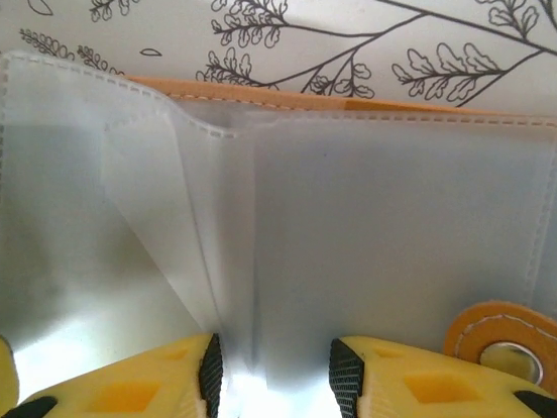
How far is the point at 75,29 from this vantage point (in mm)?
87

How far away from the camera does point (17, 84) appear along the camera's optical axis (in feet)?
0.293

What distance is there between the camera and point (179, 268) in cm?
9.2

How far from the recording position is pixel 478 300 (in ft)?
0.251

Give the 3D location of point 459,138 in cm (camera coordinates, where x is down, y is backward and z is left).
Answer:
(-1.2, -6.8, -3.1)

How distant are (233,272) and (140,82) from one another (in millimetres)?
46

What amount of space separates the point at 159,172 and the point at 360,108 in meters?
0.044

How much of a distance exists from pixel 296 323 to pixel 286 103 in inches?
1.87

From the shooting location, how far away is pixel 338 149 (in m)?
0.072

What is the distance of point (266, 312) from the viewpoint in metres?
0.088

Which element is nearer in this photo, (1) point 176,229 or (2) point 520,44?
(2) point 520,44

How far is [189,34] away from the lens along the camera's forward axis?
0.080 meters

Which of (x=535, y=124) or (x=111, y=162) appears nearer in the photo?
(x=535, y=124)

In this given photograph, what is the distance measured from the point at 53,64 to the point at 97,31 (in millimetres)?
13

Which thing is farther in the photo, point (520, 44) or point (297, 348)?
point (297, 348)

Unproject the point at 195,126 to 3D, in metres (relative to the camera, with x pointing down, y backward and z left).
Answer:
(-0.017, -0.079, 0.017)

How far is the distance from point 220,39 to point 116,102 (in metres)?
0.026

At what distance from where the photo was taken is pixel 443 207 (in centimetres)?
7.2

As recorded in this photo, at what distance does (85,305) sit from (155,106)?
5.5cm

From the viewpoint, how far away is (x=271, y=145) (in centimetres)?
7.4

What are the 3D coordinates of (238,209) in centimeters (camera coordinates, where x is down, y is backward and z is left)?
(0.0, -8.0, 0.8)
